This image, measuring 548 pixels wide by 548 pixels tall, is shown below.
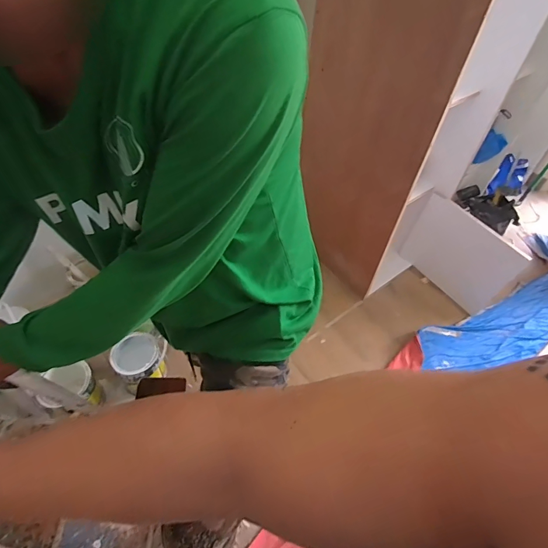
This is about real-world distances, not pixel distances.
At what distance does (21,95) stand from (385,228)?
1296 millimetres

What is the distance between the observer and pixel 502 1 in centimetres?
105.2

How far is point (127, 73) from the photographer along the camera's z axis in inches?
11.55

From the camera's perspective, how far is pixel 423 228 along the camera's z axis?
5.804 feet

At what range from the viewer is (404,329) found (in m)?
1.73

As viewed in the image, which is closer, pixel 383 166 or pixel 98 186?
pixel 98 186

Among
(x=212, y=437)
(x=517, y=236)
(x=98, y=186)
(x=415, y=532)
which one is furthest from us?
(x=517, y=236)

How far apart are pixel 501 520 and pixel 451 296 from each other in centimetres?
184.2

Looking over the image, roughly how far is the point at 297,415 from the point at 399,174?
117.4cm

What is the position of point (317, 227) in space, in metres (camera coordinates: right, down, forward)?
(0.205, -0.224, 1.741)

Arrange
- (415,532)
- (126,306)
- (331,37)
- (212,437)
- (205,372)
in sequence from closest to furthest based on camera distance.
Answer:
(415,532), (212,437), (126,306), (205,372), (331,37)

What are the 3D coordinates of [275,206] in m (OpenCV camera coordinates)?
(0.002, -0.092, 0.500)

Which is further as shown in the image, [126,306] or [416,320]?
[416,320]

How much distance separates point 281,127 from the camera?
0.32m

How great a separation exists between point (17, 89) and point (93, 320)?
26.9 centimetres

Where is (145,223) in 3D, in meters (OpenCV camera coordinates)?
(-0.137, -0.055, 0.396)

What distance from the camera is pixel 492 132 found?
1.65 m

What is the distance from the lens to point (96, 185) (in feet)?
1.33

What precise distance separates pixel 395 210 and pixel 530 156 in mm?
1441

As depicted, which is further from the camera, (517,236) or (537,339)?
(517,236)

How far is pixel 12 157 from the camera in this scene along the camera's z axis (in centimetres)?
41.0

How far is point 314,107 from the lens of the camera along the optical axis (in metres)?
1.37

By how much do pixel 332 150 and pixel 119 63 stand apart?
1232 millimetres
